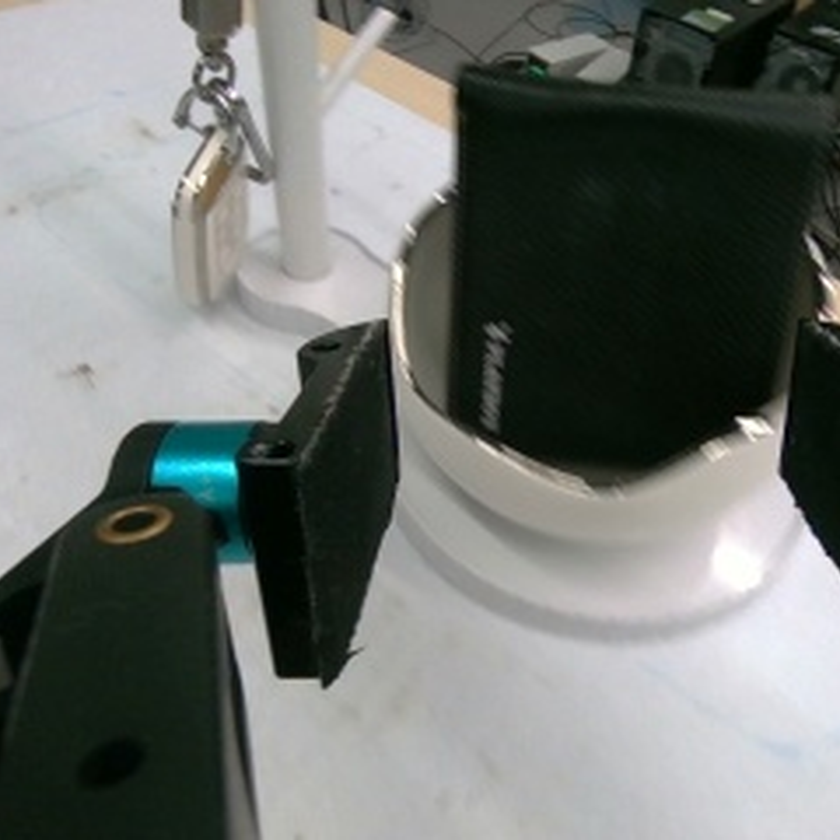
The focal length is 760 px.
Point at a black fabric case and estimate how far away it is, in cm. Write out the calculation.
Location: (631, 295)
Opposite edges: (455, 264), (818, 295)
Span in the image = sqrt((818 - 455)^2 + (295 - 264)^2) = 364 px
Real span ≈ 10.4 cm
Depth = focal length * real span / span in the image = 760 * 10.4 / 364 = 21.7 cm
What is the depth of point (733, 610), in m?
0.256
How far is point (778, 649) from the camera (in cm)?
25.3
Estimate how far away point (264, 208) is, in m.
0.372
